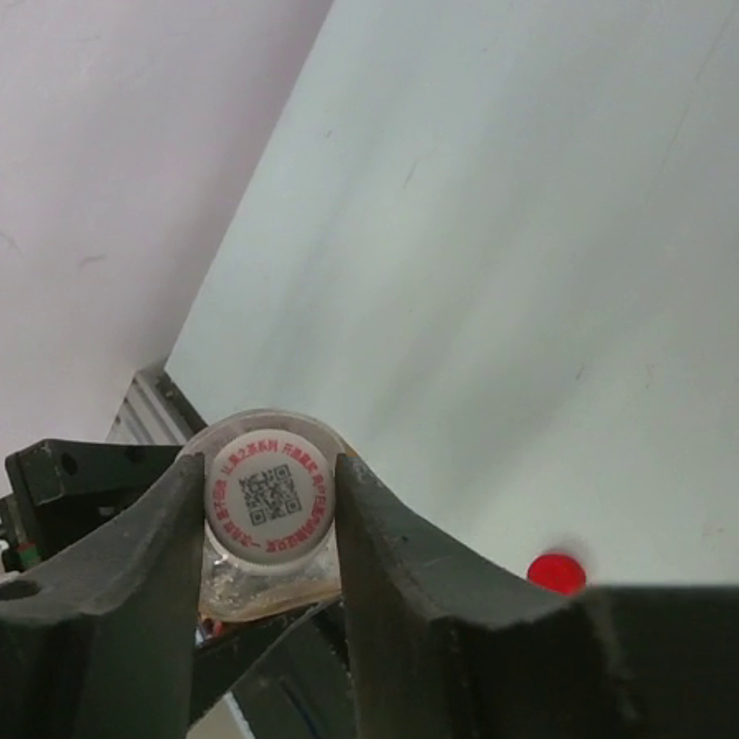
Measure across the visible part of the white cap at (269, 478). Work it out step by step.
Real span: about 2.8 cm
Endpoints: (269, 429), (269, 563)
Span in the image = 563 - 429 = 134 px
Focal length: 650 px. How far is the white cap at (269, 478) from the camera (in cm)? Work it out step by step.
Depth = focal length * real span / span in the image = 650 * 2.8 / 134 = 13.6 cm
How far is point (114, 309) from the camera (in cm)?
80.3
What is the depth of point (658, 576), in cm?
33.9
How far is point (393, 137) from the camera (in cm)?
57.4
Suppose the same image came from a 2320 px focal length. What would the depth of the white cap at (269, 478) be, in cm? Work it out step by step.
Depth = focal length * real span / span in the image = 2320 * 2.8 / 134 = 48.5 cm
